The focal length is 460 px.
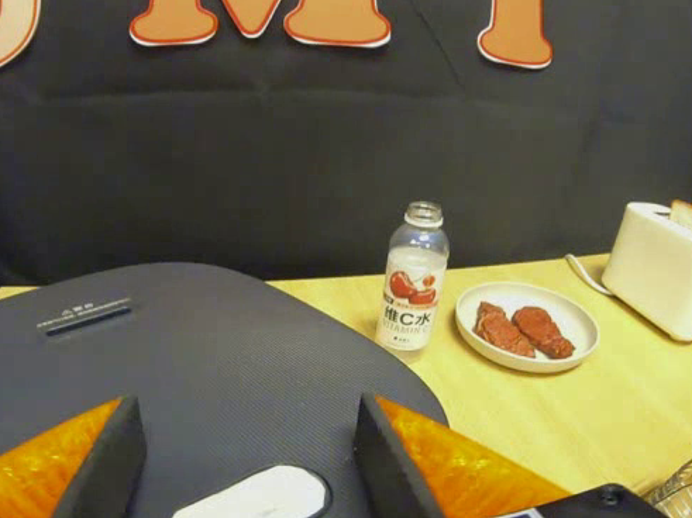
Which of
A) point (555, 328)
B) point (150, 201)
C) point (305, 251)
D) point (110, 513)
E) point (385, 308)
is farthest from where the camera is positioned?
point (305, 251)

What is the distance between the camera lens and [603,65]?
2.040 ft

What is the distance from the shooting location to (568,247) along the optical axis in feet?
2.51

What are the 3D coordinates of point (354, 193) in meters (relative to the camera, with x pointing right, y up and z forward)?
(0.013, 0.099, 0.604)

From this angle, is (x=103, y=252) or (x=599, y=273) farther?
(x=599, y=273)

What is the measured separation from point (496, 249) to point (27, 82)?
2.443 ft

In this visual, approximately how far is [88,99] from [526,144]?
0.63m

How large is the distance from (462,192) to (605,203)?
0.33 meters

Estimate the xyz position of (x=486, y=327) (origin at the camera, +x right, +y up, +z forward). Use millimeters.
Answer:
(157, -84, 474)

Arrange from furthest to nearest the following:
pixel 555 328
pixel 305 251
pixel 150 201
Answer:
pixel 305 251, pixel 150 201, pixel 555 328

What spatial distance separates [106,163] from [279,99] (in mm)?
239

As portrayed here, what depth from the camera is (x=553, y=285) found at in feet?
2.04

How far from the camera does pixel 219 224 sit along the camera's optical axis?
0.57 metres

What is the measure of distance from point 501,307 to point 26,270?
2.139 ft

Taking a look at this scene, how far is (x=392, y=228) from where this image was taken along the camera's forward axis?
0.65 meters

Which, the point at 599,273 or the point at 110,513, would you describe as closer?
the point at 110,513

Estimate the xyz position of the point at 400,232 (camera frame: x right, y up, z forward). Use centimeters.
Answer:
(4.8, 2.5, 38.5)

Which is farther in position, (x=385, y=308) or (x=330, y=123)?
(x=330, y=123)

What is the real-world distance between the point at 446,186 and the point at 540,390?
36.3 cm

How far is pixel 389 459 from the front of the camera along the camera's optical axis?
0.12 metres

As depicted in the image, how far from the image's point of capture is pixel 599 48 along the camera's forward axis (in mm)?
606

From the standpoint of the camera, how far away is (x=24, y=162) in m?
0.46

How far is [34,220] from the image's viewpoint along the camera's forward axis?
500mm
